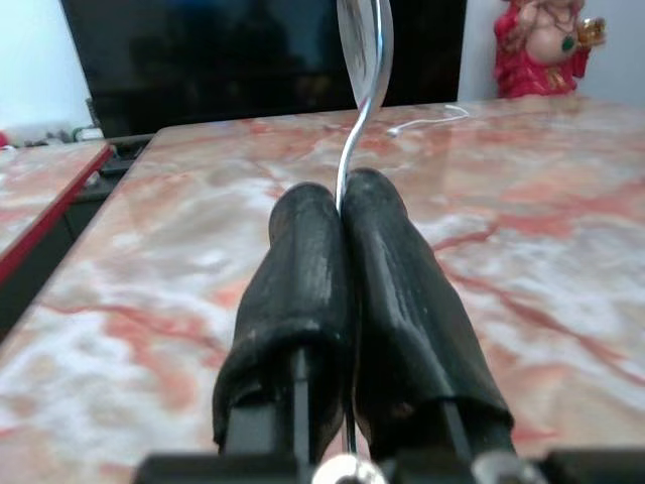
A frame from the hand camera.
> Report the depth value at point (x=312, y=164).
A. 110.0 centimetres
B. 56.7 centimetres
B
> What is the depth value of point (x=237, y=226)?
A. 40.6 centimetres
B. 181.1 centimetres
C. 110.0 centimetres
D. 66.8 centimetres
A
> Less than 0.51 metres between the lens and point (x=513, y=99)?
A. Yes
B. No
B
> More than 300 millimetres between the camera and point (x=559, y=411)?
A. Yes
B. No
B
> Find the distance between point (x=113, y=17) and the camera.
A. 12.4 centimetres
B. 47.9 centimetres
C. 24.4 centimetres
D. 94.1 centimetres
D
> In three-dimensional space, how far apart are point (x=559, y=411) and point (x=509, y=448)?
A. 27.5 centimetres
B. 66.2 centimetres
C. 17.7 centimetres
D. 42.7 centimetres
C
